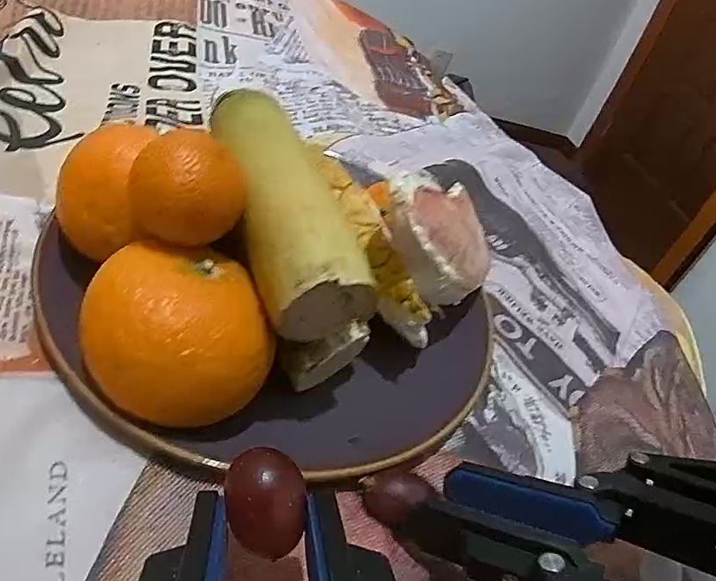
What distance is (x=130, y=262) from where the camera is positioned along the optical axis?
14.5 centimetres

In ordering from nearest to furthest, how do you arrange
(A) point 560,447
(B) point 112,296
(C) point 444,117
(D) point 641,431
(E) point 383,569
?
(E) point 383,569, (B) point 112,296, (A) point 560,447, (D) point 641,431, (C) point 444,117

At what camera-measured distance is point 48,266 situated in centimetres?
17.8

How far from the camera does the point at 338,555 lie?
0.088 m

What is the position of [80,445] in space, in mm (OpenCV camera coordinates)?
(-85, 47, 144)

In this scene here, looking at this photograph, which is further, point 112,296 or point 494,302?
point 494,302

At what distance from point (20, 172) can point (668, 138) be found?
2.239m

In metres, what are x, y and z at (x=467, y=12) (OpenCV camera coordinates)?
(0.413, -0.979, 1.665)

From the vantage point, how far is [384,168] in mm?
324

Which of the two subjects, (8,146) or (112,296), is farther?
(8,146)

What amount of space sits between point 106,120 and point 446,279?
249 millimetres

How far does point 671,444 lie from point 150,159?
1.018ft

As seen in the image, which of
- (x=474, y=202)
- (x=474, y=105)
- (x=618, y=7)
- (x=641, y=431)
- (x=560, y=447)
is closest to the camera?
(x=560, y=447)

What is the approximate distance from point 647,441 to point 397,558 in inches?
6.61

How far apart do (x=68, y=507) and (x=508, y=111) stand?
2269 millimetres

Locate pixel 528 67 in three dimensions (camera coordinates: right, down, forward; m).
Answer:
(0.707, -0.909, 1.950)

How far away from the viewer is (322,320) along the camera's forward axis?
0.159m

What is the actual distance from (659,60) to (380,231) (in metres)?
2.265

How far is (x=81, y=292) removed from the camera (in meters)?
0.178

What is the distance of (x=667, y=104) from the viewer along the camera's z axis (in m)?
1.821

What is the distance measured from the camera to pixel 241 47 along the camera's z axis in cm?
48.1

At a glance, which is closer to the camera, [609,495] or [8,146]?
[609,495]

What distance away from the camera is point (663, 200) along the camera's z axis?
1886 mm
